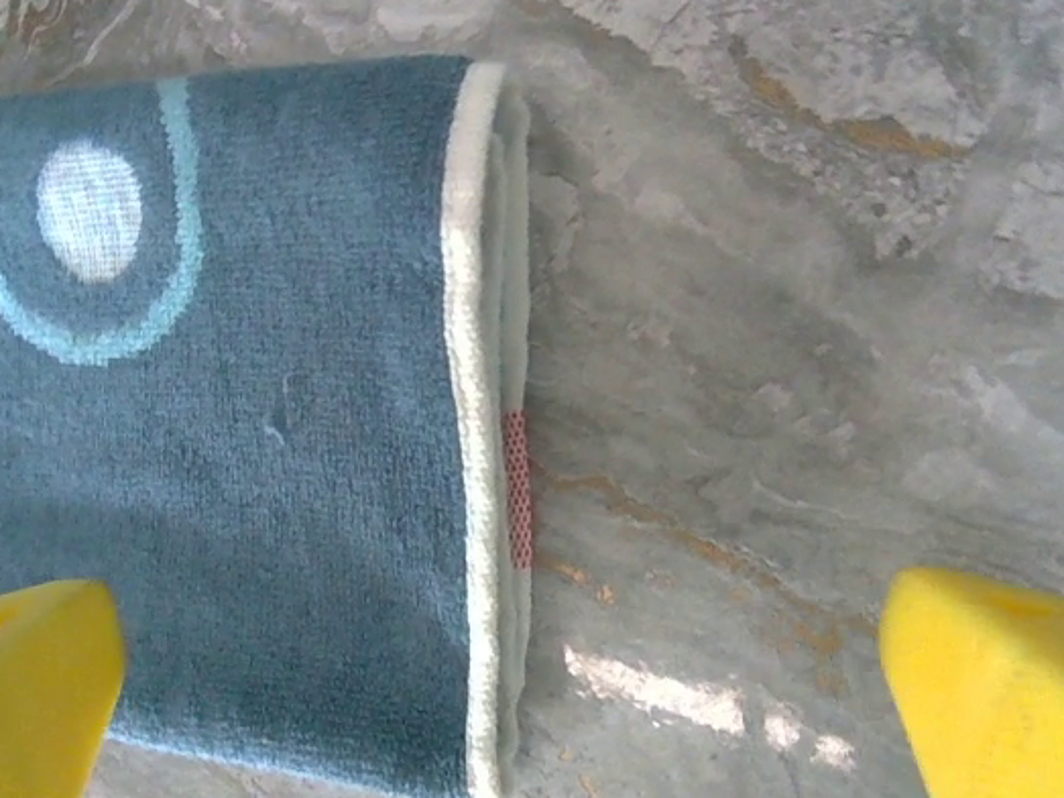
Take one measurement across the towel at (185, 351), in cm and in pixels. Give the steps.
Physical size ≈ 12.4 cm
Endpoints: (185, 78), (185, 752)
Apparent size = 752 − 78 = 674 px
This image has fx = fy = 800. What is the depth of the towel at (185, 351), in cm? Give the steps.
Depth = focal length × physical size / apparent size = 800 × 12.4 / 674 = 14.7 cm
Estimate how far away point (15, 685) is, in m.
0.076
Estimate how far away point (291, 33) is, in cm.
15.6
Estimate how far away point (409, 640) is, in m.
0.137
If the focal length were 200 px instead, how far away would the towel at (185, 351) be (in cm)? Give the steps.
Depth = focal length × physical size / apparent size = 200 × 12.4 / 674 = 3.7 cm
